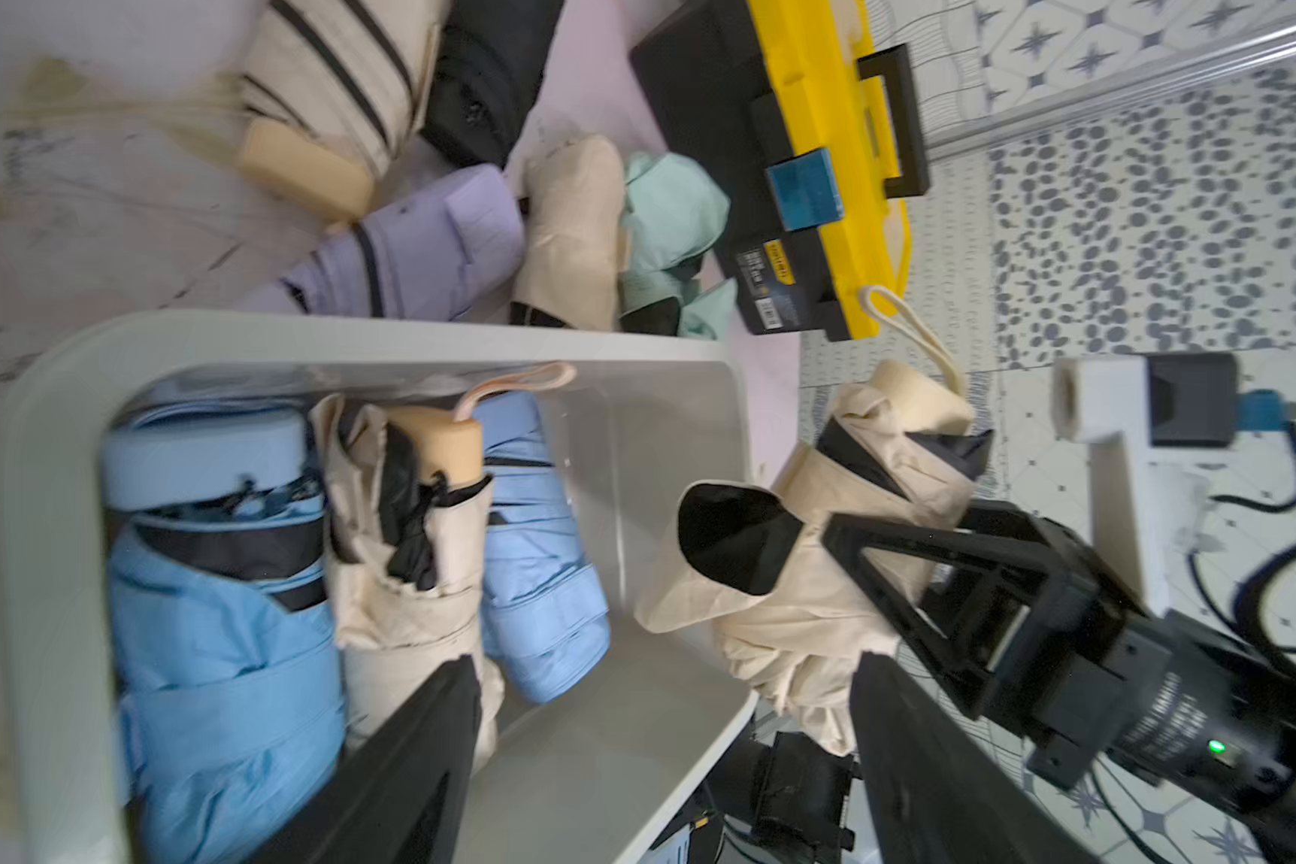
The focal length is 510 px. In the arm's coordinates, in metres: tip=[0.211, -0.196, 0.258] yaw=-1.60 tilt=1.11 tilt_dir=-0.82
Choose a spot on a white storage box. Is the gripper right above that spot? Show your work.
White storage box: pixel (598, 762)
Spot straight below the gripper: (301, 602)
Error right in the picture ≈ 0.135 m
Error up in the picture ≈ -0.088 m
Picture right, in the arm's axes = (cos(yaw), sin(yaw)) = (cos(-1.60), sin(-1.60)) = (-0.029, -1.000)
Picture up, in the arm's axes = (-sin(yaw), cos(yaw)) = (1.000, -0.029)
Move = error right × picture right + error up × picture up = 0.135 × (-0.029, -1.000) + (-0.088) × (1.000, -0.029) = (-0.092, -0.132) m
Goal = tip + move = (0.211, -0.196) + (-0.092, -0.132) = (0.119, -0.328) m
Distance to move = √((-0.092)² + (-0.132)²) = 0.161 m
Lined up (within 0.02 m)? 0.161 ≥ 0.02, so no
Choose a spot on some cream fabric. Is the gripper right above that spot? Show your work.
Cream fabric: pixel (403, 630)
Spot straight below the gripper: (301, 602)
Error right in the picture ≈ 0.034 m
Error up in the picture ≈ -0.014 m
Picture right, in the arm's axes = (cos(yaw), sin(yaw)) = (cos(-1.60), sin(-1.60)) = (-0.029, -1.000)
Picture up, in the arm's axes = (-sin(yaw), cos(yaw)) = (1.000, -0.029)
Move = error right × picture right + error up × picture up = 0.034 × (-0.029, -1.000) + (-0.014) × (1.000, -0.029) = (-0.015, -0.034) m
Goal = tip + move = (0.211, -0.196) + (-0.015, -0.034) = (0.196, -0.230) m
Distance to move = √((-0.015)² + (-0.034)²) = 0.037 m
Lined up (within 0.02 m)? 0.037 ≥ 0.02, so no
